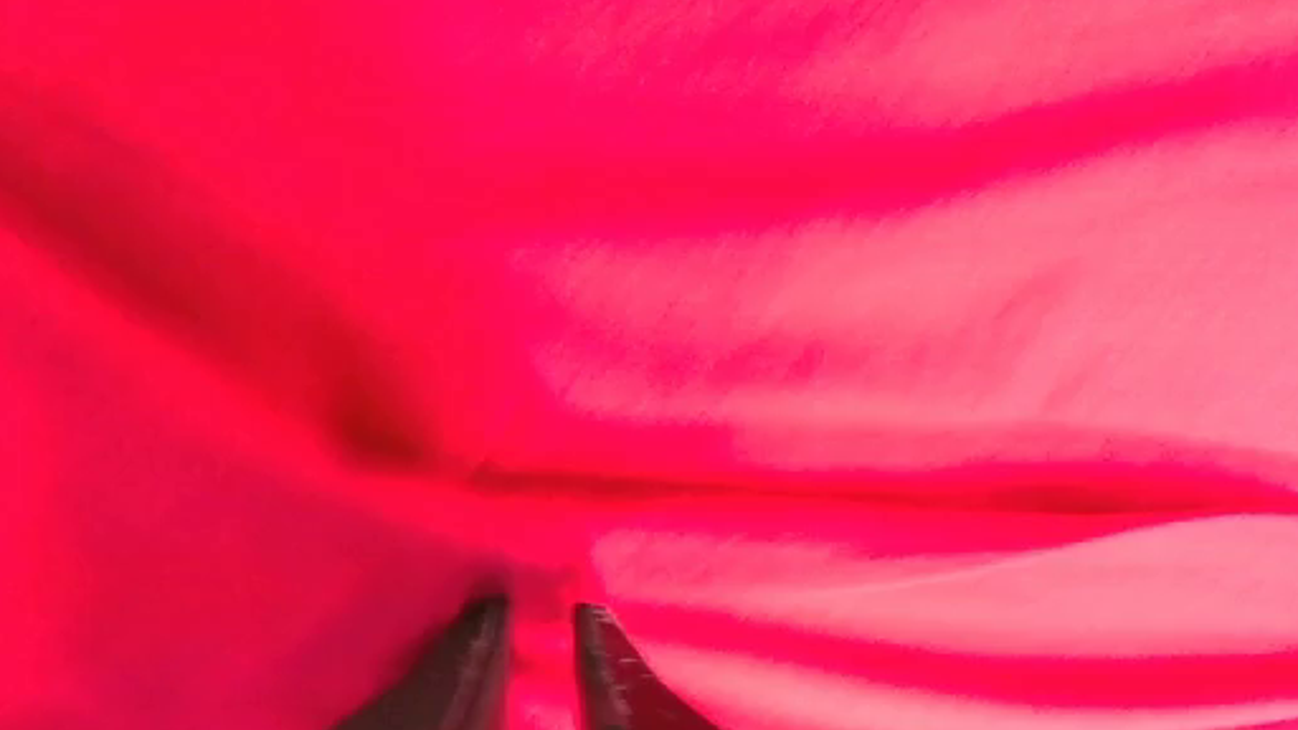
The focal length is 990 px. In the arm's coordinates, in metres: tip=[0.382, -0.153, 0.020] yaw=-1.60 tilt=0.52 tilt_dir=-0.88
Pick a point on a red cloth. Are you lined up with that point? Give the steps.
Red cloth: pixel (830, 277)
Going straight down, the gripper lands at: (523, 610)
Offset right in the picture ≈ 0.042 m
Offset up in the picture ≈ 0.050 m
Picture right, in the arm's axes = (cos(yaw), sin(yaw)) = (cos(-1.60), sin(-1.60)) = (-0.029, -1.000)
Picture up, in the arm's axes = (-sin(yaw), cos(yaw)) = (1.000, -0.029)
Move = offset right · picture right + offset up · picture up = 0.042 · (-0.029, -1.000) + 0.050 · (1.000, -0.029) = (0.049, -0.043) m
Goal = tip + move = (0.382, -0.153) + (0.049, -0.043) = (0.431, -0.196) m
Length of the move = √(0.049² + (-0.043)²) = 0.065 m
Lined up (within 0.02 m)? 0.065 ≥ 0.02, so no
